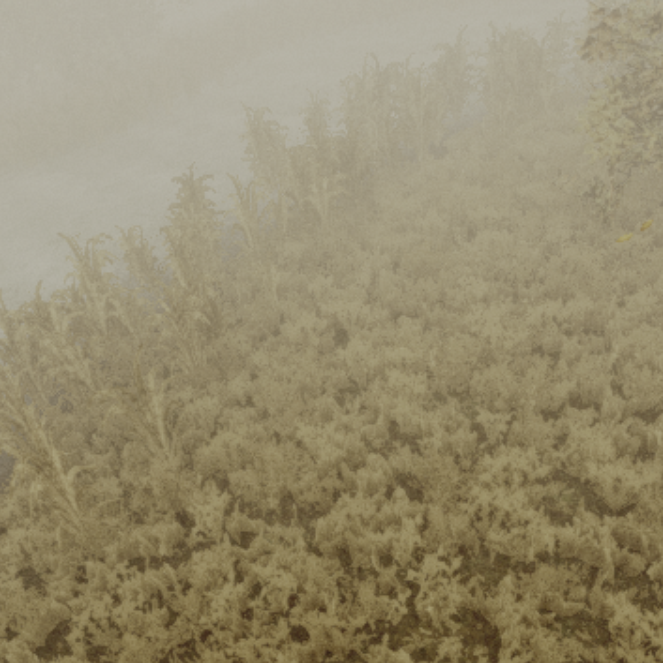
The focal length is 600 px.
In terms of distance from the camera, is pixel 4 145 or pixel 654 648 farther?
pixel 4 145

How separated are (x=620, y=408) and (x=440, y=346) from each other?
6.91 ft

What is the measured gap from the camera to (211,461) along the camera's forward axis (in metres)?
7.23

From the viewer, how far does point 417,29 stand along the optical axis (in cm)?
2869

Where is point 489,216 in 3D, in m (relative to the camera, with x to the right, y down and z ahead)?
(2.53, -1.82, 11.04)

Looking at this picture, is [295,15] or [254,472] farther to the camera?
[295,15]

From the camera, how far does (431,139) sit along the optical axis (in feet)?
48.4

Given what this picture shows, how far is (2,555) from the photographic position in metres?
6.07

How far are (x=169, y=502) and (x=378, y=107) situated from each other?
11.7m

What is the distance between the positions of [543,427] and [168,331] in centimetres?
478

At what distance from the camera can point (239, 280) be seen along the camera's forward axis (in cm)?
1102

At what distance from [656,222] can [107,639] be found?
9.66 m

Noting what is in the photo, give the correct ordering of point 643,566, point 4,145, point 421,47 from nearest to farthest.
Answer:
point 643,566 < point 4,145 < point 421,47

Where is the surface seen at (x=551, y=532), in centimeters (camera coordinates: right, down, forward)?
(190, 181, 548)

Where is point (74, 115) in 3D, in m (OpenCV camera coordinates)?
(-9.59, -7.87, 22.29)

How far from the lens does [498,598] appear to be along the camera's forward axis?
17.2ft

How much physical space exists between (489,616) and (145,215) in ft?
44.1

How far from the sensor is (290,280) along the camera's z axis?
1070 centimetres

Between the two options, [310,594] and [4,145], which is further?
[4,145]

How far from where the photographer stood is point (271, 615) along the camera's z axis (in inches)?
220

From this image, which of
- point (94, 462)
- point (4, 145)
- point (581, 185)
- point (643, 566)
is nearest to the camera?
point (643, 566)

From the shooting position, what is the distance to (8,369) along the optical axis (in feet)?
25.6

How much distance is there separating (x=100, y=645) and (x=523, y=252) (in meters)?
8.22
